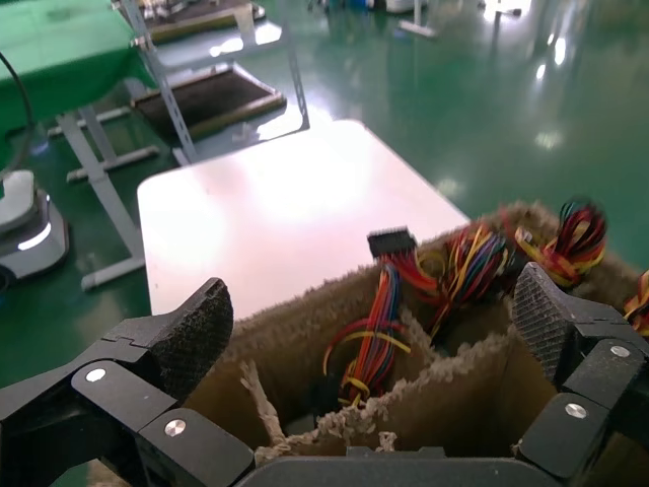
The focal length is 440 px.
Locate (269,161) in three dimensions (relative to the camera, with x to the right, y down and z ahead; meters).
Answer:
(-0.132, -0.196, 1.071)

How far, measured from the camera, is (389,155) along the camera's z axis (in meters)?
1.027

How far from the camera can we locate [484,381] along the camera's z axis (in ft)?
1.136

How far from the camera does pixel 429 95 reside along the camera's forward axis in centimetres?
285.3

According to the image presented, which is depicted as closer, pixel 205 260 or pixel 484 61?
pixel 205 260

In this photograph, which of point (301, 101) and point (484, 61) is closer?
point (301, 101)

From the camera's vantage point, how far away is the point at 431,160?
232.0 cm

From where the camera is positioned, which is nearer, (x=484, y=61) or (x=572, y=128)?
(x=572, y=128)

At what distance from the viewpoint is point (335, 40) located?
388.7cm

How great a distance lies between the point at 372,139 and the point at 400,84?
85.81 inches

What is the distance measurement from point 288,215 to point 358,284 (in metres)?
0.552

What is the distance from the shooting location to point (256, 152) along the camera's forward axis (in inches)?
43.98

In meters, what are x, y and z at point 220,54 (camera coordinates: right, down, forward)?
(-0.351, -0.640, 1.512)

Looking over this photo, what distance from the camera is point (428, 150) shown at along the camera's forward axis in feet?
7.837

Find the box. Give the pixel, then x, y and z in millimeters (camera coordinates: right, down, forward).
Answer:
(435,406), at (85, 124, 332)

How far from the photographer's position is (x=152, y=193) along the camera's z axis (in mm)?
1037

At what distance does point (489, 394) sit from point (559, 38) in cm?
377.2

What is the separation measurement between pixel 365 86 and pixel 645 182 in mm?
1817
